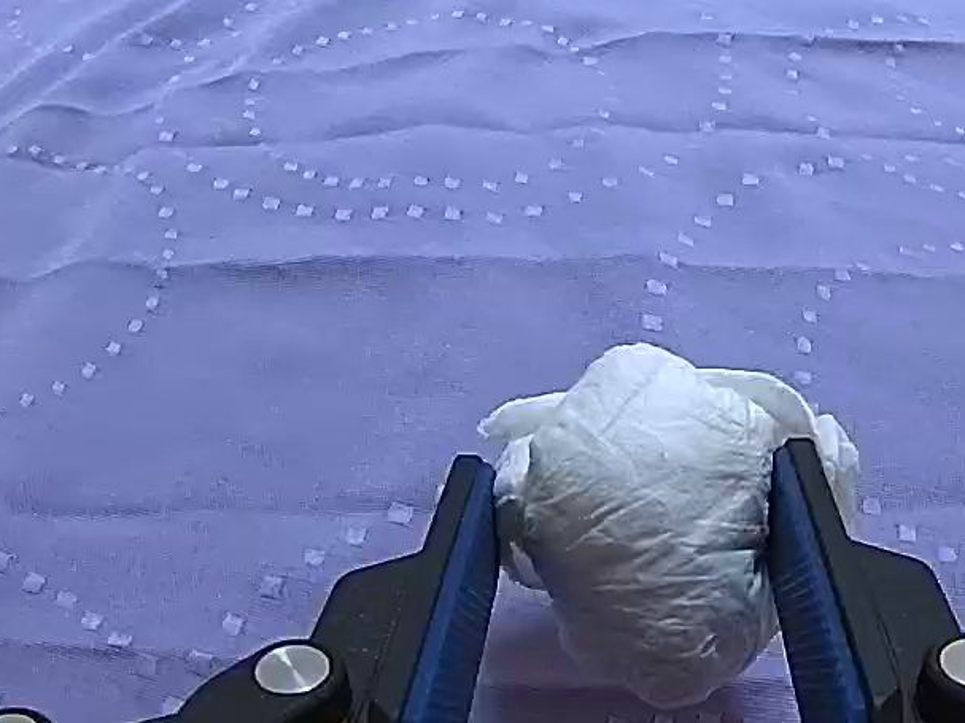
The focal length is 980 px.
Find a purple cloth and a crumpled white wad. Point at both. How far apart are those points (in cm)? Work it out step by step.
Purple cloth: pixel (140, 161), depth ≈ 23.1 cm
Crumpled white wad: pixel (641, 556), depth ≈ 10.6 cm
Offset across the image ≈ 14.0 cm
Depth offset = 23.1 − 10.6 = 12.5 cm
Total distance = √(offset across the image² + depth offset²) = √(14.0² + 12.5²) = 18.8 cm
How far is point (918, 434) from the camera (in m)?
0.177
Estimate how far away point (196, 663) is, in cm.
13.8
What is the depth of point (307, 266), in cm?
20.5
